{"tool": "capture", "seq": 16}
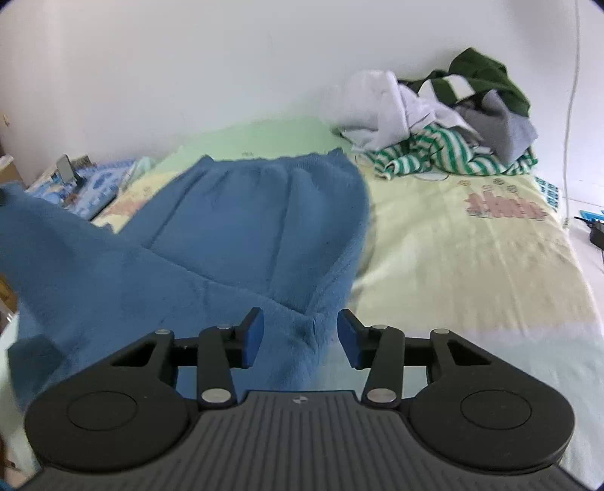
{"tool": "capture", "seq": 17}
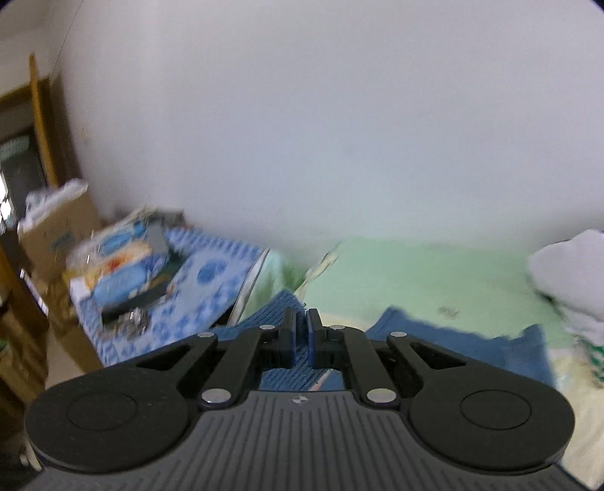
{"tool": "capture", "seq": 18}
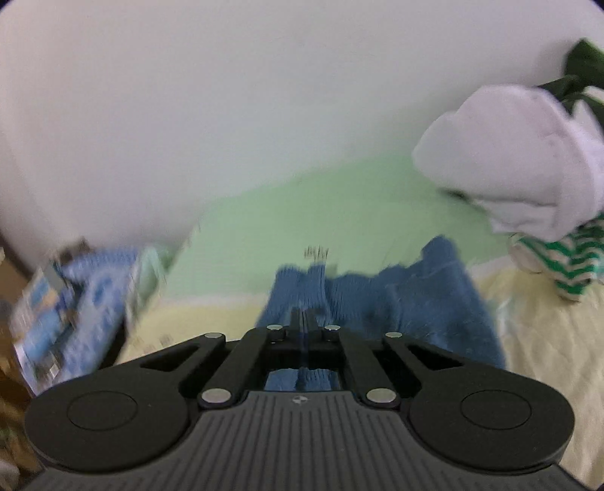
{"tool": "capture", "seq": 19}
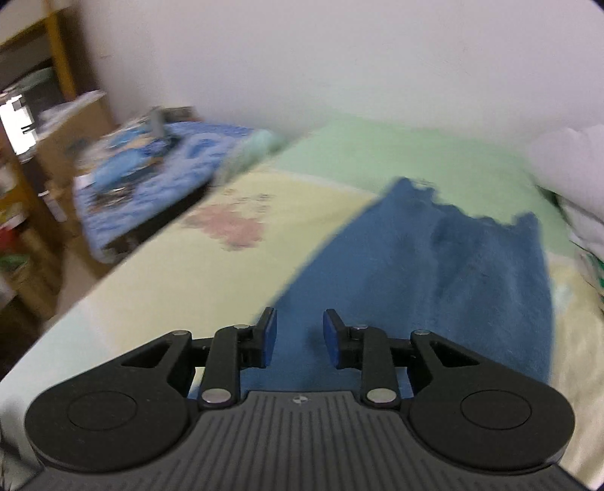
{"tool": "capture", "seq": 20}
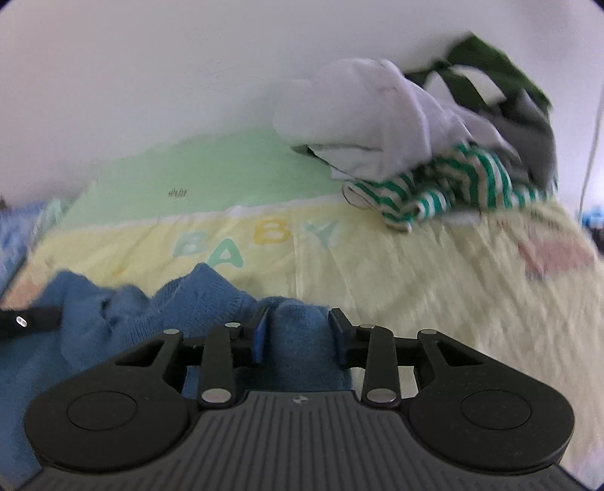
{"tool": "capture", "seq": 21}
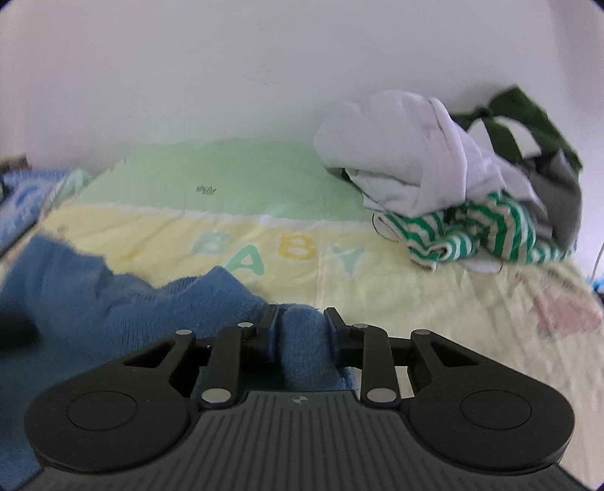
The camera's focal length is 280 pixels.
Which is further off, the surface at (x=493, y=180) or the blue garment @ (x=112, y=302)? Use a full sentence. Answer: Of the surface at (x=493, y=180) and the blue garment @ (x=112, y=302), the camera is farther from the surface at (x=493, y=180).
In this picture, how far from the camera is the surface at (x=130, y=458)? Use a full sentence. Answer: The range from the camera to the surface at (x=130, y=458) is 3.1 cm.
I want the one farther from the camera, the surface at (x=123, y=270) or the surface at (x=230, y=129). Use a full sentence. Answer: Between the surface at (x=123, y=270) and the surface at (x=230, y=129), the more distant from the lens is the surface at (x=230, y=129).
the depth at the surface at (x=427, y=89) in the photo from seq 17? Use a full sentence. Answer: The estimated depth of the surface at (x=427, y=89) in the photo from seq 17 from the camera is 37.2 cm.
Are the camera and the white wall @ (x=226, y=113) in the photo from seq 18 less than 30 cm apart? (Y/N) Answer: N
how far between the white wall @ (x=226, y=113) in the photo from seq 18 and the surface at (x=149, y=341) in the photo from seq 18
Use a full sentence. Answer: Going straight from the white wall @ (x=226, y=113) in the photo from seq 18 to the surface at (x=149, y=341) in the photo from seq 18 covers 34.6 cm.
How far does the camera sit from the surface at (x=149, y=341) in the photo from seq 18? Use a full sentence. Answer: The surface at (x=149, y=341) in the photo from seq 18 lies at roughly 30.7 cm from the camera.
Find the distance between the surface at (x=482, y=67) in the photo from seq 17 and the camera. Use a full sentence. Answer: The estimated depth of the surface at (x=482, y=67) in the photo from seq 17 from the camera is 30.0 cm.
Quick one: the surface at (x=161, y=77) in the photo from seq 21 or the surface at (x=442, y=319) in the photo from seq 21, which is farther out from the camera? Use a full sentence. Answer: Checking the surface at (x=442, y=319) in the photo from seq 21 against the surface at (x=161, y=77) in the photo from seq 21, the farther from the camera turns out to be the surface at (x=161, y=77) in the photo from seq 21.
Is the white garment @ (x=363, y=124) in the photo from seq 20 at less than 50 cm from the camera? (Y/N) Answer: Y
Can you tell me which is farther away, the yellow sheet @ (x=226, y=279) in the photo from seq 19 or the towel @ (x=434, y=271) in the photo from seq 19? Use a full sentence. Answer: Between the yellow sheet @ (x=226, y=279) in the photo from seq 19 and the towel @ (x=434, y=271) in the photo from seq 19, the object deeper in the scene is the yellow sheet.
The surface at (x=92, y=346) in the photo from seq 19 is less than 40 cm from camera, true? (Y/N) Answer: Y
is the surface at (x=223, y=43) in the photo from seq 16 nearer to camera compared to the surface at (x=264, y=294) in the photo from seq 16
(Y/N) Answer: N
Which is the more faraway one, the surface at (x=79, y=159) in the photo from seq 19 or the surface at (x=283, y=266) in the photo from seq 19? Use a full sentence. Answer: Between the surface at (x=79, y=159) in the photo from seq 19 and the surface at (x=283, y=266) in the photo from seq 19, the greater distance from the camera belongs to the surface at (x=79, y=159) in the photo from seq 19.
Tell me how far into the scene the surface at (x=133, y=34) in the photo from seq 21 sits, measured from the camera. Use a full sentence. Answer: Looking through the camera, the surface at (x=133, y=34) in the photo from seq 21 is about 35.6 cm away.
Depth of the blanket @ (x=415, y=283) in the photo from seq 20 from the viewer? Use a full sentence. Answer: Along the camera's viewing axis, the blanket @ (x=415, y=283) in the photo from seq 20 is 20.4 cm out.
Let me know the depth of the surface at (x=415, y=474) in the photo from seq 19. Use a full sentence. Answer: The estimated depth of the surface at (x=415, y=474) in the photo from seq 19 from the camera is 3.2 cm.
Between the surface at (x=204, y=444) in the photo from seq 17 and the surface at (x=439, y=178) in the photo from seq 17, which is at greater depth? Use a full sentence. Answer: Of the two, the surface at (x=204, y=444) in the photo from seq 17 and the surface at (x=439, y=178) in the photo from seq 17, the farther is the surface at (x=439, y=178) in the photo from seq 17.
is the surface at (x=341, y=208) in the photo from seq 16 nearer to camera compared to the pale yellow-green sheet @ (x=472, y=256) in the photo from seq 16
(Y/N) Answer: N
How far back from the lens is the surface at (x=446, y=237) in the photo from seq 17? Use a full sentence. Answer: The distance from the camera to the surface at (x=446, y=237) in the photo from seq 17 is 48.4 cm.
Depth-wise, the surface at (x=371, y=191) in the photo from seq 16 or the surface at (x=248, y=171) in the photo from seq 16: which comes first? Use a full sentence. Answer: Comparing how far the surface at (x=371, y=191) in the photo from seq 16 and the surface at (x=248, y=171) in the photo from seq 16 are from the camera, the nearer is the surface at (x=371, y=191) in the photo from seq 16.
